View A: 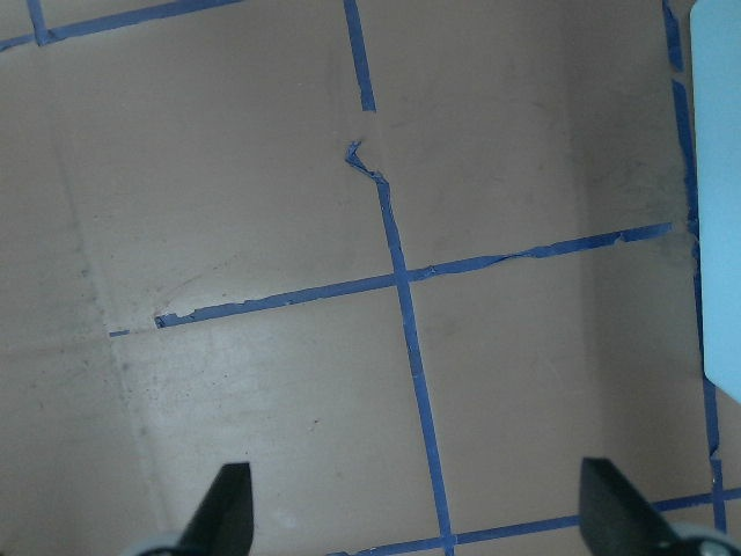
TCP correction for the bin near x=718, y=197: right by 9.7 in / up by 3.8 in
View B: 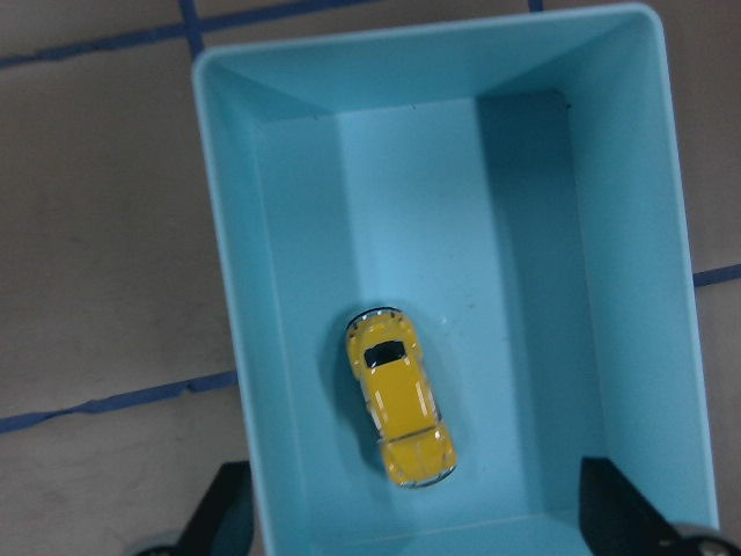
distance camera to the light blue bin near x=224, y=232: 10.6 in
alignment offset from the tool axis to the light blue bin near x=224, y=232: left by 3.4 in / up by 2.8 in
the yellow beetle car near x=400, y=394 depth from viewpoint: 13.2 in
